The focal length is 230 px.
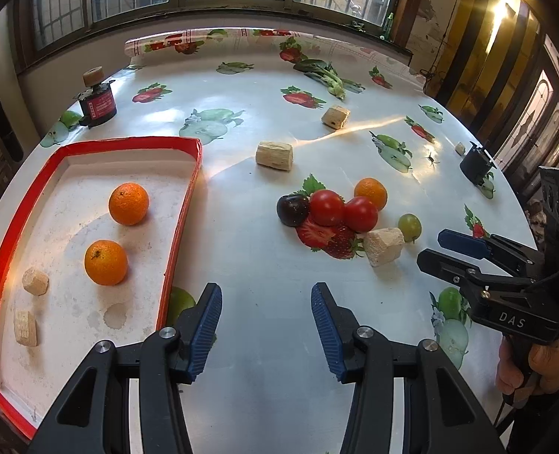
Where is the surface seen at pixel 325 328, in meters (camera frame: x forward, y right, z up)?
(0.092, 0.021, -0.045)

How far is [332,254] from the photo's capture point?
0.627 feet

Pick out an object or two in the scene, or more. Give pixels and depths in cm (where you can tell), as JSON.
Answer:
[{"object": "red-rimmed tray", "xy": [180, 223], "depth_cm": 14.9}, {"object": "cork lid", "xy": [94, 77]}]

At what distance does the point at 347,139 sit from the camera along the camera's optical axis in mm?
295

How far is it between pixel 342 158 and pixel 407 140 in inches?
7.27

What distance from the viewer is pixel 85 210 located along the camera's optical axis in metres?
0.167

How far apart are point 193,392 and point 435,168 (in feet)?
1.417

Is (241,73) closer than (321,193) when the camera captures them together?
No

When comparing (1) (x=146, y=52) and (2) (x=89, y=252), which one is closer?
(2) (x=89, y=252)

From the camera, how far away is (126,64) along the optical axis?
382 millimetres

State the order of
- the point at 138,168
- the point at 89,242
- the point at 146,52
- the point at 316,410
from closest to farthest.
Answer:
1. the point at 316,410
2. the point at 89,242
3. the point at 138,168
4. the point at 146,52

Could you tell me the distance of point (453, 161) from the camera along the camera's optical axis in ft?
1.171

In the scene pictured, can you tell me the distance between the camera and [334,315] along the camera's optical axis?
0.090 m

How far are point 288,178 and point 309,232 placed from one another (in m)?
0.065

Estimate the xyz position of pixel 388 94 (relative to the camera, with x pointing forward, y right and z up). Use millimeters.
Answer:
(482, 294, 349)

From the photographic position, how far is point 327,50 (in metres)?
0.476

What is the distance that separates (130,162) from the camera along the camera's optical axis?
0.209m

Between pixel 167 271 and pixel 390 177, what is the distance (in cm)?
27.1
